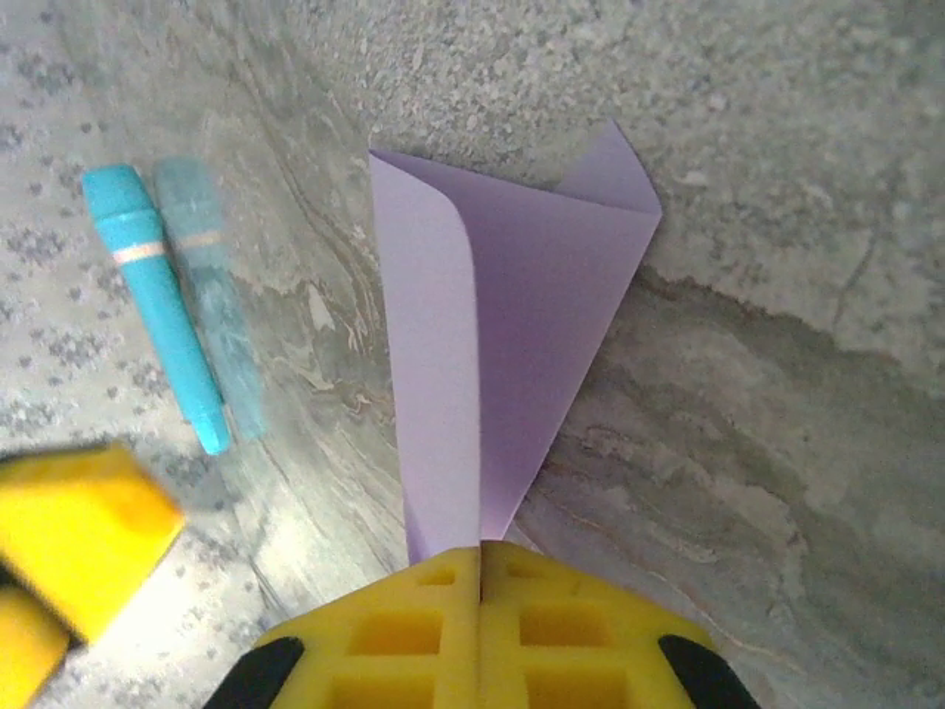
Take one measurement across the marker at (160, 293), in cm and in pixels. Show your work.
Actual size ≈ 23.0 cm
Endpoints: (101, 168), (230, 440)
Apparent size = √((230 - 101)² + (440 - 168)²) = 301 px
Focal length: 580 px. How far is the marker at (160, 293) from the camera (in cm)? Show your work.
Depth = focal length × actual size / apparent size = 580 × 23.0 / 301 = 44.3 cm
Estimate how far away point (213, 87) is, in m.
0.23
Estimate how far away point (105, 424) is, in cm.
64.4
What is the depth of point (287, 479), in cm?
36.1
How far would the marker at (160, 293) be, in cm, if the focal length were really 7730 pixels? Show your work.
Depth = focal length × actual size / apparent size = 7730 × 23.0 / 301 = 590.7 cm
